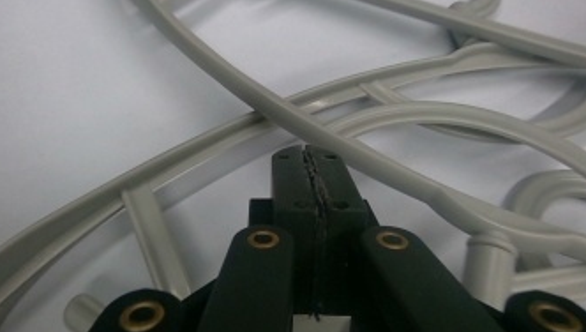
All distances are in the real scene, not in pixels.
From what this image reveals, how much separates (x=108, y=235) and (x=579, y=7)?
259mm

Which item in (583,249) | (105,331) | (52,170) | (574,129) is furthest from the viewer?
(574,129)

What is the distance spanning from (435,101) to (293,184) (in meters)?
0.101

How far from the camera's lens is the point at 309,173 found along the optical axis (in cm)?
9.6

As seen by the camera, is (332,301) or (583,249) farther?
(583,249)

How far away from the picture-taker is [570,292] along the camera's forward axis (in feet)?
0.415

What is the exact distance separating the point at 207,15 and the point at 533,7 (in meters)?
0.174

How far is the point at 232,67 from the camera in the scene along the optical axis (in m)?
0.160

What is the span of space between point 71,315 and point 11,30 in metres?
0.147

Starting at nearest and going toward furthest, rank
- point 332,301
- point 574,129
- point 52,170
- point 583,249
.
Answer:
point 332,301, point 583,249, point 52,170, point 574,129

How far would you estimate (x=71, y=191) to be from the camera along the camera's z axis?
0.493ft

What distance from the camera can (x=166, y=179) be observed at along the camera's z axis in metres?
0.146

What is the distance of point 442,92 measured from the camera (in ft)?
0.594

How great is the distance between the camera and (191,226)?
147 mm

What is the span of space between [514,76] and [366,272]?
0.527 ft

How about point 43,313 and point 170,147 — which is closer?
point 43,313

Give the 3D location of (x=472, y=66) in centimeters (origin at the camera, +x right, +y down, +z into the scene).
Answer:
(8.4, -4.7, 18.4)

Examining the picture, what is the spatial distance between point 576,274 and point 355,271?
0.096 meters

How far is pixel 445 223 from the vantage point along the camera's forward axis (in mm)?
156

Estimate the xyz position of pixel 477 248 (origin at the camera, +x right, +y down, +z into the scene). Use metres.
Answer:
(0.055, 0.024, 0.119)

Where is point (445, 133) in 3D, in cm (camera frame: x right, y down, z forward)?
(6.7, -1.5, 17.2)

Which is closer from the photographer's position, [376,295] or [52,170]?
[376,295]

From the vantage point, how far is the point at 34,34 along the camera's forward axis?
18.1cm
